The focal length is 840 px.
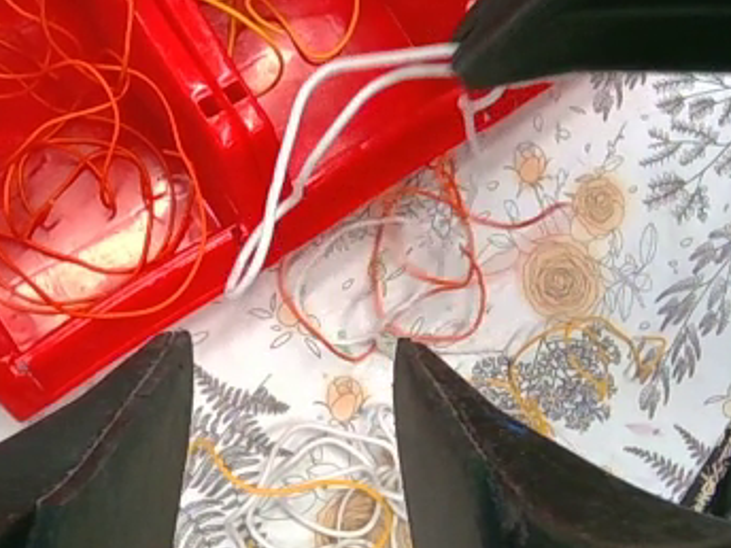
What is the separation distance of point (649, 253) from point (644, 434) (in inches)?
3.34

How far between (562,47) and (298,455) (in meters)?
0.211

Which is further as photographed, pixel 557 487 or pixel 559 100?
pixel 559 100

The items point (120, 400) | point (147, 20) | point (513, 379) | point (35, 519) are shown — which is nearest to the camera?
point (35, 519)

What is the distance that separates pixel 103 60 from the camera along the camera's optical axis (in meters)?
0.305

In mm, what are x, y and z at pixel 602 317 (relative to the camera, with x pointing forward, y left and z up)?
(398, -110, -20)

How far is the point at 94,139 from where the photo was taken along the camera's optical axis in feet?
1.124

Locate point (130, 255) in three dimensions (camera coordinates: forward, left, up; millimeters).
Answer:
(343, 98, 8)

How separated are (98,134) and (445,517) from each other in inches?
11.25

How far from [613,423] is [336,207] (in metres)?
0.168

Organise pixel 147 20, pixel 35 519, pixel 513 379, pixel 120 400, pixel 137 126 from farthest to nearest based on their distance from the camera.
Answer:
pixel 513 379, pixel 137 126, pixel 147 20, pixel 120 400, pixel 35 519

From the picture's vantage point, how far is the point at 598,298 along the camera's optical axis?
0.398m

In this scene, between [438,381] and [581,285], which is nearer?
[438,381]

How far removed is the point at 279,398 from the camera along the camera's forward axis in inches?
13.98

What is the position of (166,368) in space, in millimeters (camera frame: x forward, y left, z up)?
(123, 30, -14)

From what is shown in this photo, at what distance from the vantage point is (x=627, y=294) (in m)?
0.403

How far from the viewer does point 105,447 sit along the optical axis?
90 millimetres

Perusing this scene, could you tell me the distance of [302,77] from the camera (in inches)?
14.56

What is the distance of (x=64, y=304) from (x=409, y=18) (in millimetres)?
195

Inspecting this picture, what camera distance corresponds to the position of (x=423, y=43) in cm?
38.1

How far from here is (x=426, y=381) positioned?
120 millimetres

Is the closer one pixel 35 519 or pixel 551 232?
pixel 35 519
